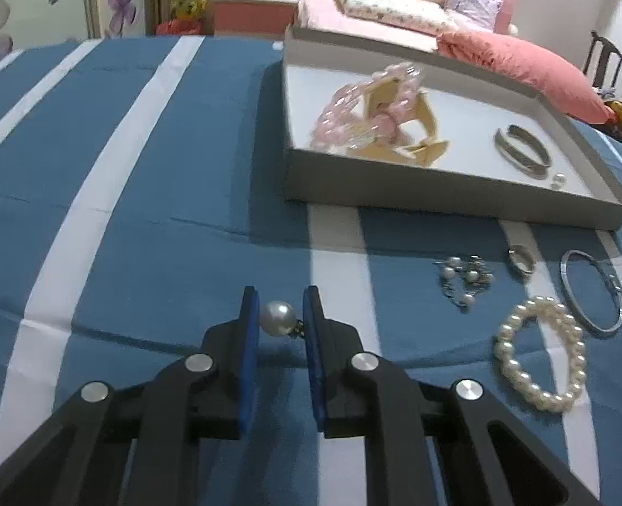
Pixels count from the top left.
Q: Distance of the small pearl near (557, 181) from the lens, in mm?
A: Roughly 245 mm
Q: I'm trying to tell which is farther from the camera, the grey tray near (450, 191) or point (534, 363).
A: The grey tray near (450, 191)
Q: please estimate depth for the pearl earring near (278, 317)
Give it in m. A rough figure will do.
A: Roughly 0.12 m
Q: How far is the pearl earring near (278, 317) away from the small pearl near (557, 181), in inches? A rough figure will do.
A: Roughly 11 in
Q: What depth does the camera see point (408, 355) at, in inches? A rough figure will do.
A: Roughly 6 in
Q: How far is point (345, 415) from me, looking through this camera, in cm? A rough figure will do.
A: Roughly 7 cm
